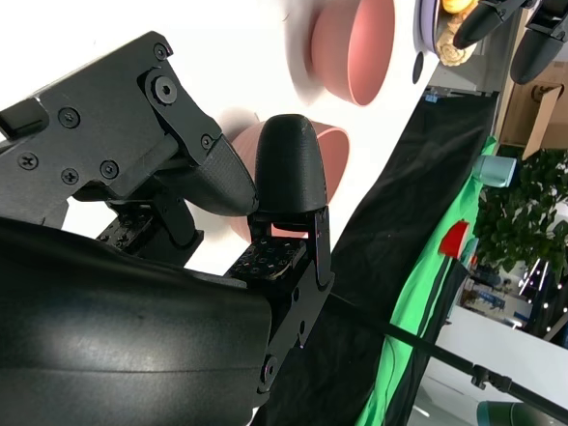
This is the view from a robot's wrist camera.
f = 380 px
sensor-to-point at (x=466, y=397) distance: 86.0 inches
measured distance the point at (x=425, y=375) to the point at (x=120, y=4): 100.6 inches
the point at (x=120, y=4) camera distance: 8.5 inches
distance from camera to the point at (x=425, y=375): 91.0 inches
